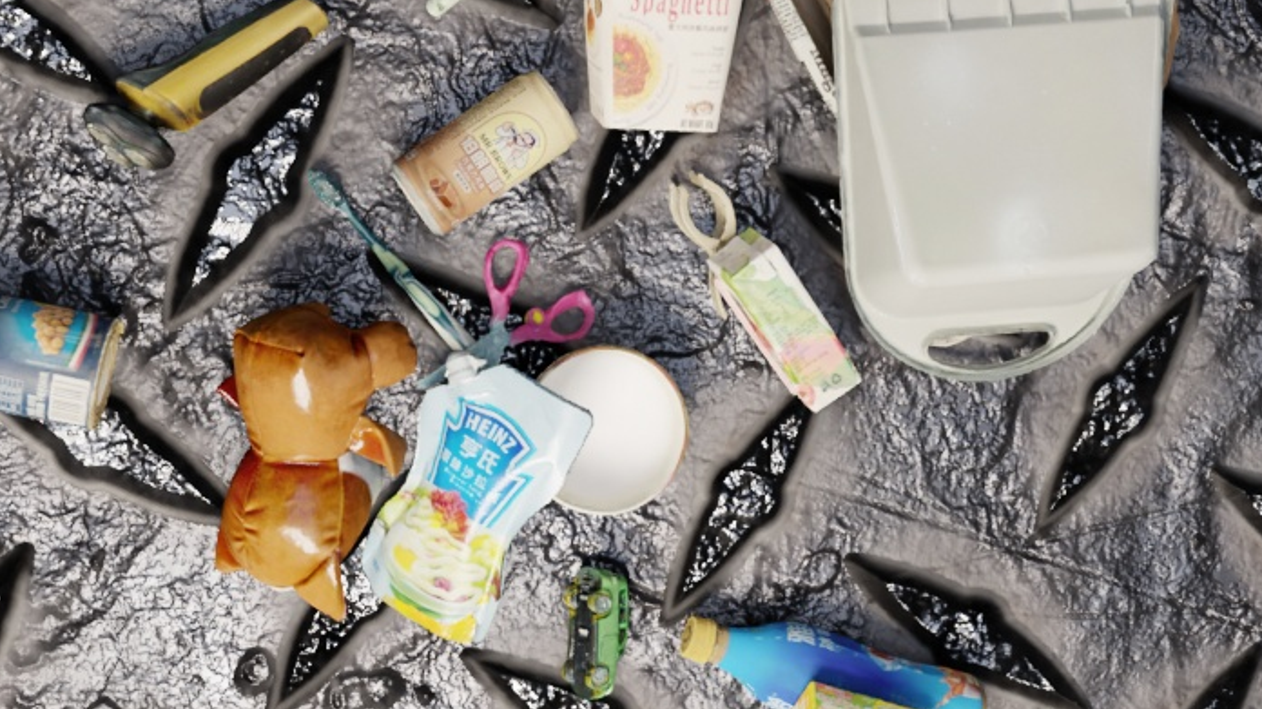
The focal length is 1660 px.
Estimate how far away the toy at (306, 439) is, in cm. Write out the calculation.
Opposite edges: (396, 322), (326, 615)
Physical size: about 19.7 cm
Size in the image = sqrt((396 - 326)^2 + (615 - 322)^2) = 301 px
Depth = focal length * physical size / size in the image = 1660 * 19.7 / 301 = 108.6 cm
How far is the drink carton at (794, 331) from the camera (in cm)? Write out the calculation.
Opposite edges: (729, 241), (835, 400)
Physical size: about 12.9 cm
Size in the image = sqrt((835 - 729)^2 + (400 - 241)^2) = 191 px
Depth = focal length * physical size / size in the image = 1660 * 12.9 / 191 = 112.1 cm
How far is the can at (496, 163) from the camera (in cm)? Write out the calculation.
Opposite edges: (409, 203), (561, 100)
Physical size: about 12.1 cm
Size in the image = sqrt((561 - 409)^2 + (203 - 100)^2) = 184 px
Depth = focal length * physical size / size in the image = 1660 * 12.1 / 184 = 109.2 cm
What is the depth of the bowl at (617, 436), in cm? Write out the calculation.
Opposite edges: (612, 346), (612, 515)
Physical size: about 11.5 cm
Size in the image = 515 - 346 = 169 px
Depth = focal length * physical size / size in the image = 1660 * 11.5 / 169 = 113.0 cm
